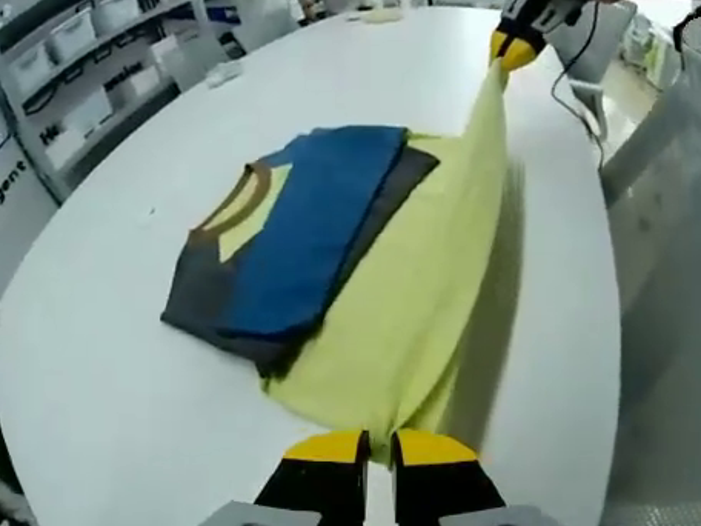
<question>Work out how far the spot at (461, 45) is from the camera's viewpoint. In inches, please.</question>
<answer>Looks like 28.2 in.</answer>
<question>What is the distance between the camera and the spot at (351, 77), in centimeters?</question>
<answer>Roughly 62.2 cm from the viewpoint.</answer>
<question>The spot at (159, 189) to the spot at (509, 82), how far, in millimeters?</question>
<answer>Straight line: 664 mm.</answer>
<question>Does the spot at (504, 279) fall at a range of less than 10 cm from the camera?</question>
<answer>No.</answer>
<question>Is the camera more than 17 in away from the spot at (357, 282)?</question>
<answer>No.</answer>
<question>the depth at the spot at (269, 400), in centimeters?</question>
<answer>The depth is 22.2 cm.</answer>
